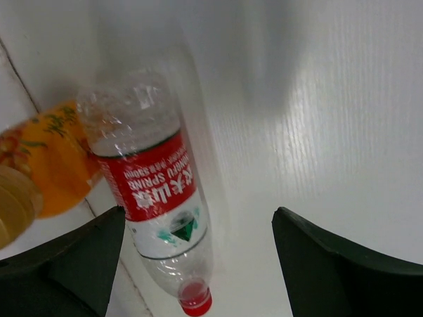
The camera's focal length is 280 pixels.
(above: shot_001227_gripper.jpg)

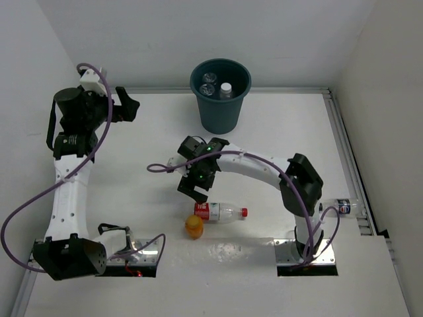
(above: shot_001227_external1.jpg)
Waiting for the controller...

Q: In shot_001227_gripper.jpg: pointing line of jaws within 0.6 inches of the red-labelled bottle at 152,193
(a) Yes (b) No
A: (b) No
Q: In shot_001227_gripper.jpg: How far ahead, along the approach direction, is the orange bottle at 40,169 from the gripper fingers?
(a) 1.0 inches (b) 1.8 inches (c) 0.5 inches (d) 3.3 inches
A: (a) 1.0 inches
